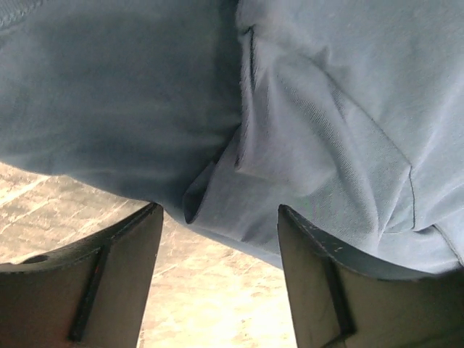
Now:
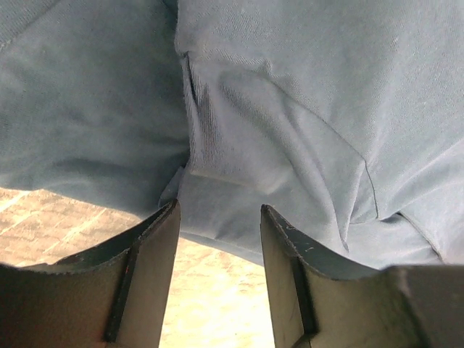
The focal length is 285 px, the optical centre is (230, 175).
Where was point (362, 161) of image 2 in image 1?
[408, 166]
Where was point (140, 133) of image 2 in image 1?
[173, 121]
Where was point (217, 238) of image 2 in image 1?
[243, 240]
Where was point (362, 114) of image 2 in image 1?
[417, 115]
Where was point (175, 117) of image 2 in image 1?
[214, 105]
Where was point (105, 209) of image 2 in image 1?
[127, 201]
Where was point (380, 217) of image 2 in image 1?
[416, 228]
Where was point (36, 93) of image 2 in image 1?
[65, 67]
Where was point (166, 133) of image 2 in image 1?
[202, 122]
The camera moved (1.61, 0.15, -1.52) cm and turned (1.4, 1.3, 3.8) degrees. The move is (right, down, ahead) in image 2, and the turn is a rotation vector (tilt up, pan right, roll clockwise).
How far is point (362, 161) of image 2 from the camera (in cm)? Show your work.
Same point in image 1: (408, 166)
Lens distortion: small
With the camera's turn undone = (408, 166) rotated by (-1.4, -1.3, -3.8) degrees = (398, 162)
Shift in x = 398 − 362 = 36 px
Pixels from centre = 398 − 230 = 168 px
Depth = (focal length × move right − pixels from centre × move ahead) ÷ shift = (285 × 1.61 − 168 × (-1.52)) ÷ 36 = (458.85 − (-255.36)) ÷ 36 = 714.21 ÷ 36 = 19.8 cm
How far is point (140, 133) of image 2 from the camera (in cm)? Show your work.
Same point in image 1: (173, 121)
Lens distortion: small
With the camera's turn undone = (173, 121) rotated by (-1.4, -1.3, -3.8) degrees = (163, 132)
Shift in x = 163 − 140 = 23 px
Pixels from centre = 163 − 230 = -67 px
Depth = (focal length × move right − pixels from centre × move ahead) ÷ shift = (285 × 1.61 − (-67) × (-1.52)) ÷ 23 = (458.85 − 101.84) ÷ 23 = 357.01 ÷ 23 = 15.5 cm
